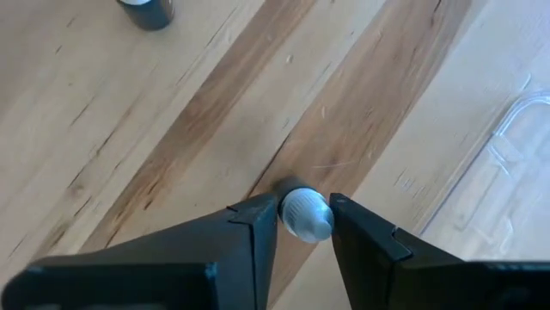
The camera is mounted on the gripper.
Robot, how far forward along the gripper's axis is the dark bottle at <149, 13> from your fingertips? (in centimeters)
2.2
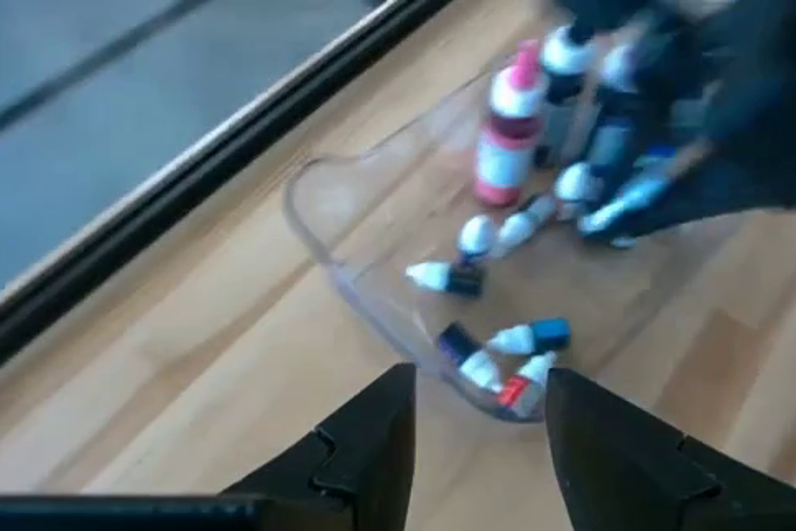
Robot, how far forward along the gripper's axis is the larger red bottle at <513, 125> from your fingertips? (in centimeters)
23.3
